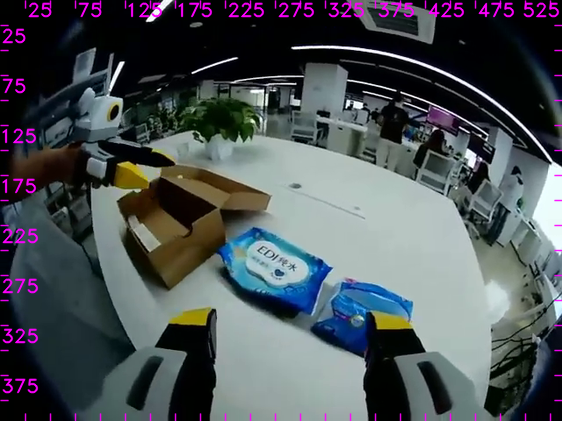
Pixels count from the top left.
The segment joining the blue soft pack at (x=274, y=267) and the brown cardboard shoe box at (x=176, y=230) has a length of 0.27m.
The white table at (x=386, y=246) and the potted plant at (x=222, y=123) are 0.74m apart.
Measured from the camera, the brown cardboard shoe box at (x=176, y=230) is 0.38m away.
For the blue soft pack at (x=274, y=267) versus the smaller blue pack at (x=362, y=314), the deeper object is the blue soft pack.
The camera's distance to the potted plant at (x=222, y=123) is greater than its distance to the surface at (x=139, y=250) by 0.40m.
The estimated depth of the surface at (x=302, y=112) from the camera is 3.00m.
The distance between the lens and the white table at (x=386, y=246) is 0.40m.
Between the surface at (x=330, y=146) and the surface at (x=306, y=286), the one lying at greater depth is the surface at (x=330, y=146).
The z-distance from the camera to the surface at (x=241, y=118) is 0.66m.
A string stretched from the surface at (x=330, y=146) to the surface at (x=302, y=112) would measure 0.86m.
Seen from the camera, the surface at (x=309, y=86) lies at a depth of 4.42m.
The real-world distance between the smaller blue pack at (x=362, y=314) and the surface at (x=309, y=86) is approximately 6.04m.
